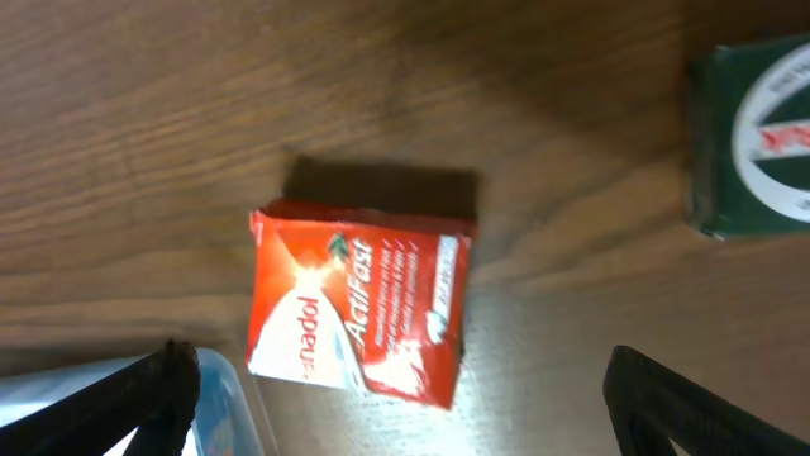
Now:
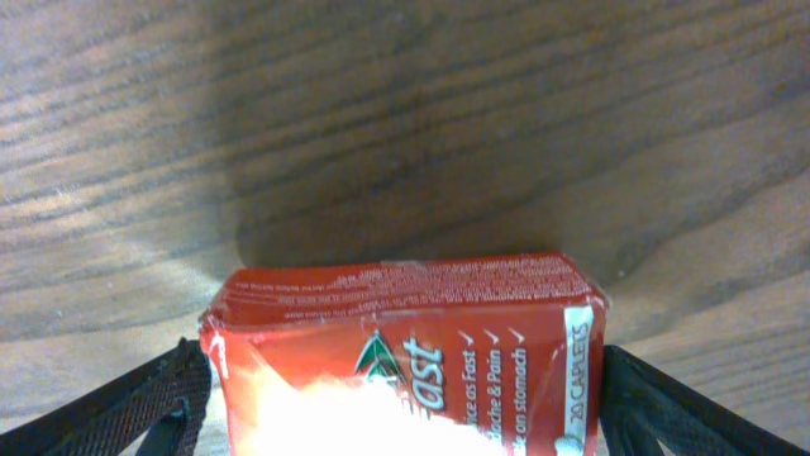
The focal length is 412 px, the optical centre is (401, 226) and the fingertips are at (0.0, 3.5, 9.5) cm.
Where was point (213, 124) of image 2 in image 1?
[288, 123]
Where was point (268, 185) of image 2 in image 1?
[317, 158]
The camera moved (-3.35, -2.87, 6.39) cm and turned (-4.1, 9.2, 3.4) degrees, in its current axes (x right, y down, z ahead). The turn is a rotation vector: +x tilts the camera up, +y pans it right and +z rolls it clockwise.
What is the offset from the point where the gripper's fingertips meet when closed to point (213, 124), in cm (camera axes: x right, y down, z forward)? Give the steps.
In image 1: (288, 123)
Lens distortion: small
Corrected for the turn = (288, 123) rotated by (4.1, -9.2, -3.4) degrees = (202, 93)
Shift in y = 93 − 124 = -31 px
Pixels from centre = 93 − 226 = -133 px
Depth = (focal length × move down − pixels from centre × move ahead) ÷ shift = (412 × (-2.87) − (-133) × 6.39) ÷ (-31) = (-1182.44 − (-849.87)) ÷ (-31) = -332.57 ÷ (-31) = 10.7 cm
Right of the camera = (x − centre x) × depth ÷ focal length = (213 − 401) × 10.7 ÷ 412 = -4.9 cm
Down from the camera = (y − centre y) × depth ÷ focal length = (124 − 226) × 10.7 ÷ 412 = -2.6 cm
Offset = (right, down, depth) − fingertips = (-4.9, -2.6, 10.7) − (0.0, 3.5, 9.5) = (-4.9, -6.1, 1.2) cm
Would closing now pinch that exact spot? no
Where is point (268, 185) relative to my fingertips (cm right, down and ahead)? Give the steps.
In image 1: (317, 158)
Lens distortion: small
Corrected for the turn = (317, 158) rotated by (4.1, -9.2, -3.4) degrees = (238, 131)
Shift in y = 131 − 185 = -54 px
Pixels from centre = 131 − 226 = -95 px
Depth = (focal length × move down − pixels from centre × move ahead) ÷ shift = (412 × (-2.87) − (-95) × 6.39) ÷ (-54) = (-1182.44 − (-607.05)) ÷ (-54) = -575.39 ÷ (-54) = 10.7 cm
Right of the camera = (x − centre x) × depth ÷ focal length = (268 − 401) × 10.7 ÷ 412 = -3.5 cm
Down from the camera = (y − centre y) × depth ÷ focal length = (185 − 226) × 10.7 ÷ 412 = -1.1 cm
Offset = (right, down, depth) − fingertips = (-3.5, -1.1, 10.7) − (0.0, 3.5, 9.5) = (-3.5, -4.6, 1.2) cm
Would closing now pinch that exact spot? no
